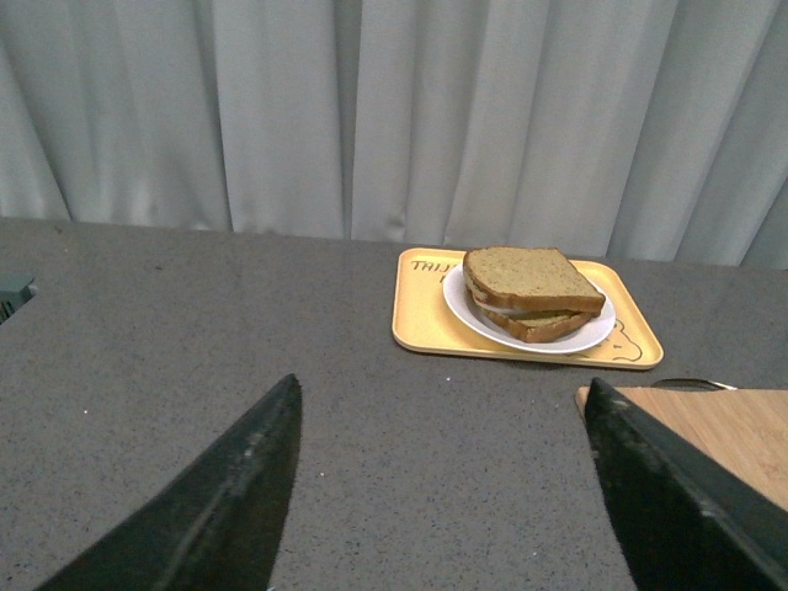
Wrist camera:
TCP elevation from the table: 26.6 centimeters
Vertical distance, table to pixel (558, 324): 3.4 centimeters
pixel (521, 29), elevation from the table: 30.8 centimeters
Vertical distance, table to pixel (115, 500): 0.0 centimeters
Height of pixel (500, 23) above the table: 31.4 centimeters
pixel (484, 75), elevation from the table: 25.6 centimeters
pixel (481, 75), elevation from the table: 25.6 centimeters
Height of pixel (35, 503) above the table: 0.0 centimeters
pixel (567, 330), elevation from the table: 2.0 centimeters
